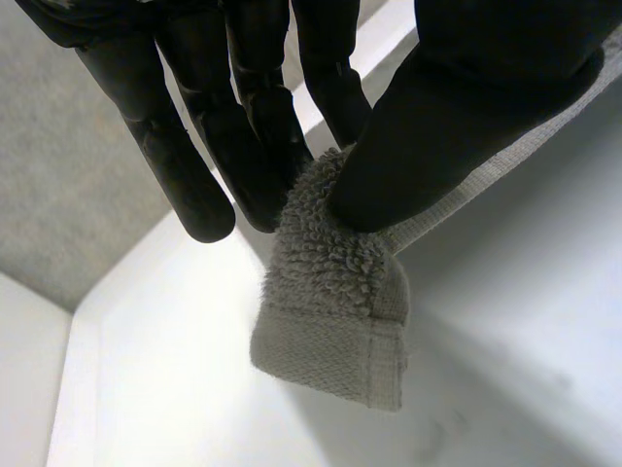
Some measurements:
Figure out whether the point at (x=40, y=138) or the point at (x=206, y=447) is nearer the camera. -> The point at (x=206, y=447).
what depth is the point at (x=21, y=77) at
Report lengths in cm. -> Approximately 49.7 cm.
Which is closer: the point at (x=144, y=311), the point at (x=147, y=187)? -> The point at (x=144, y=311).
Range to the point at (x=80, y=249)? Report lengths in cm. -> Approximately 58.6 cm.
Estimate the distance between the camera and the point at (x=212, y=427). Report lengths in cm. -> Approximately 23.0 cm.
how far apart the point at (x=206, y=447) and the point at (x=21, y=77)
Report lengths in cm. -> Approximately 53.7 cm.
